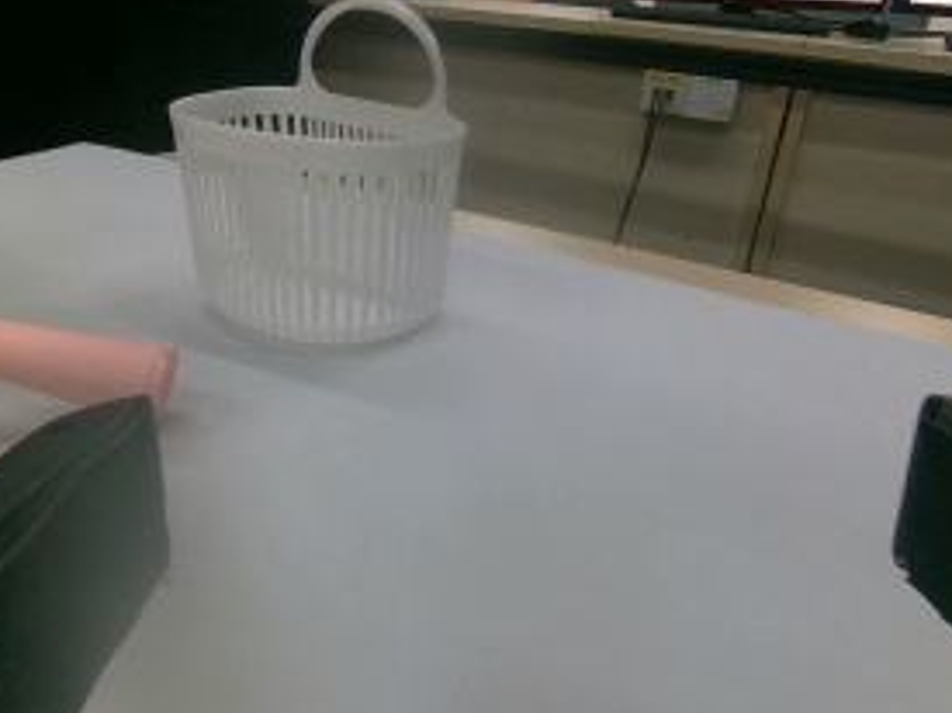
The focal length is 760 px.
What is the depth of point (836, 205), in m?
1.39
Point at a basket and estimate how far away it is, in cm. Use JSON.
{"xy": [320, 171], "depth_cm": 29.7}
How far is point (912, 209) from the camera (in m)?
1.34
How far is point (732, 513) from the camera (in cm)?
25.3
